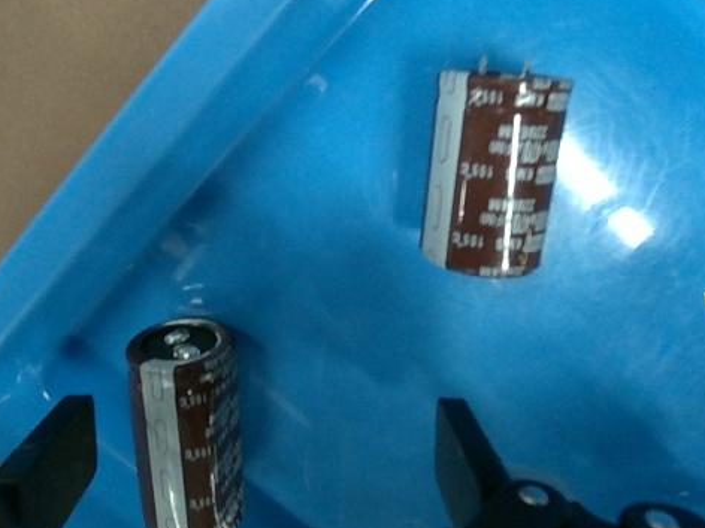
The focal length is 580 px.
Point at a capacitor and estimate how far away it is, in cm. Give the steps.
Location: (182, 367)
Edge pixels: (135, 441), (239, 432)
Apparent size = √((239 - 135)² + (441 - 432)²) = 104 px
Actual size ≈ 2.9 cm
Distance from the camera = focal length × actual size / apparent size = 580 × 2.9 / 104 = 16.2 cm
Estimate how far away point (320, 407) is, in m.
0.179
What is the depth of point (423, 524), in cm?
18.9
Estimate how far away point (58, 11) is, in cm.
15.6
